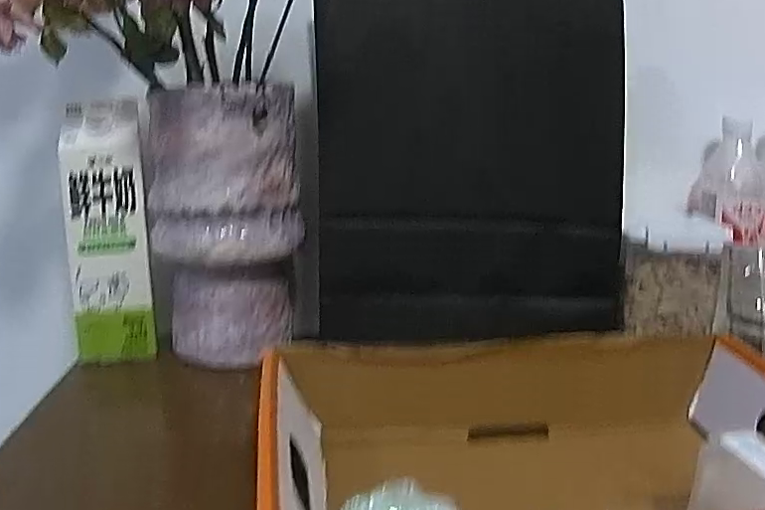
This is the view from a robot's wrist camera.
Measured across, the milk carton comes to 71 mm.
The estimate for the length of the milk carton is 238 mm.
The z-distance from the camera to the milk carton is 627 mm.
